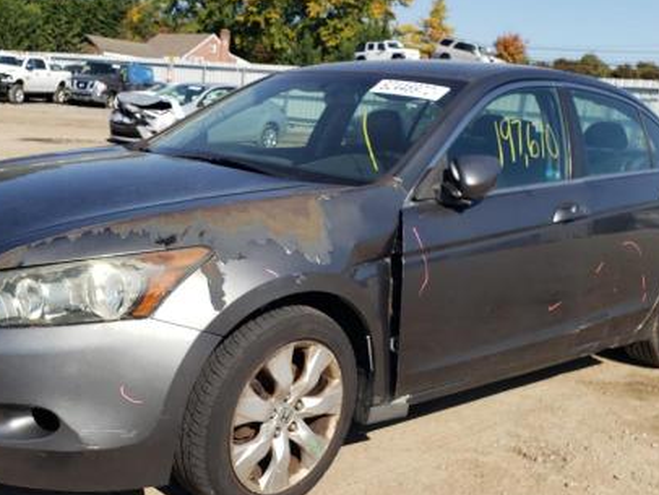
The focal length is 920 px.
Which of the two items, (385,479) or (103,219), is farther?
(385,479)

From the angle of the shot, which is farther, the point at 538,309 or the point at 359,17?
the point at 359,17

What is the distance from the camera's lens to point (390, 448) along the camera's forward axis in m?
4.07

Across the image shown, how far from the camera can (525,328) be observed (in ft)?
13.7

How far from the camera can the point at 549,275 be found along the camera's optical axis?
4.22m

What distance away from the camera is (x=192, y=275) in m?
2.99

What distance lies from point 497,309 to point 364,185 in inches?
33.4

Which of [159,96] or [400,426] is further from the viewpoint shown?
[159,96]

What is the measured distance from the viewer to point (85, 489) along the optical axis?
116 inches

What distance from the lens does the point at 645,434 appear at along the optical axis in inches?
177

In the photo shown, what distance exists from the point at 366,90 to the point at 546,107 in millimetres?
890

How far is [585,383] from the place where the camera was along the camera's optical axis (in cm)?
520

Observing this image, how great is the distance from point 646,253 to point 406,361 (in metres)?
1.85

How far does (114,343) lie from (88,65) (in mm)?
37073

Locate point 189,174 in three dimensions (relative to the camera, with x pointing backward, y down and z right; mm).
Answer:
(-3741, -298, -573)

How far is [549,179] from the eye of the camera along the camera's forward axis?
4344 mm

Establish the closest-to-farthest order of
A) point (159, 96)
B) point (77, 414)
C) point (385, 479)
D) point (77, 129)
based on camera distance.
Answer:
point (77, 414) < point (385, 479) < point (159, 96) < point (77, 129)

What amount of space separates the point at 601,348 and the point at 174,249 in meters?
2.67

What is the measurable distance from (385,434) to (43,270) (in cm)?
196

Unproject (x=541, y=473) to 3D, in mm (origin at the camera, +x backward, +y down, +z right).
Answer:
(-3946, 957, 897)

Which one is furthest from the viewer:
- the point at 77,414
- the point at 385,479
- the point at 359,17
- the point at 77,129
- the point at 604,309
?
the point at 359,17

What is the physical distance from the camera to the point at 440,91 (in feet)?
13.6

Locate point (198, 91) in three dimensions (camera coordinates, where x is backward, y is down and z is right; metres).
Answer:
(-22.51, -3.82, -3.21)
